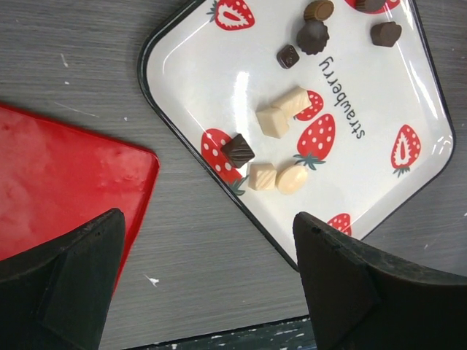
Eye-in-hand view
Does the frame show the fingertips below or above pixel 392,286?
In the frame, the fingertips are above pixel 392,286.

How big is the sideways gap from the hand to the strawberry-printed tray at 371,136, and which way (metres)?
Something like 0.191 metres right.

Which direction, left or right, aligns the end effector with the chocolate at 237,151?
Right for the chocolate at 237,151.

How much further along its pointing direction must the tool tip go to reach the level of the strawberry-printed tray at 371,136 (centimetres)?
19.5 centimetres from the fingertips.

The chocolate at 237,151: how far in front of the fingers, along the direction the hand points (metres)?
About 0.138 metres along the axis.

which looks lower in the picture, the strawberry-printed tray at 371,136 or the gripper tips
In the picture, the gripper tips appear lower than the strawberry-printed tray at 371,136.

